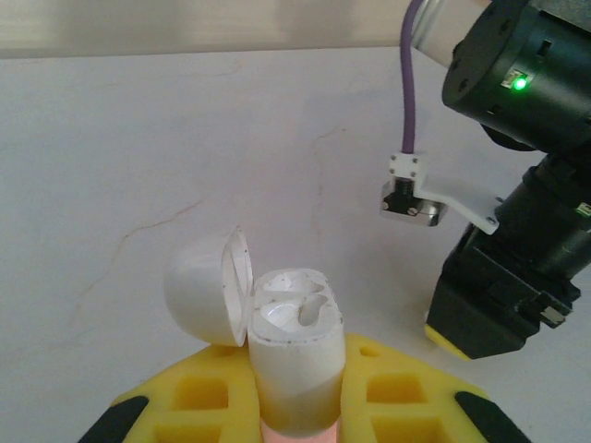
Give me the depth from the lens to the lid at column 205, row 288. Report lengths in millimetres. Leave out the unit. 68
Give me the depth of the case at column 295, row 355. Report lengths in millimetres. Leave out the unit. 67
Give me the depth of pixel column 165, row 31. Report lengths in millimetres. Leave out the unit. 503
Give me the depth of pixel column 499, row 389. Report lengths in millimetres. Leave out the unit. 262
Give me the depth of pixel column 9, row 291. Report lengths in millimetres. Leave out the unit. 225
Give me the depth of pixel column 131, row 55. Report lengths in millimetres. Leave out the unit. 465
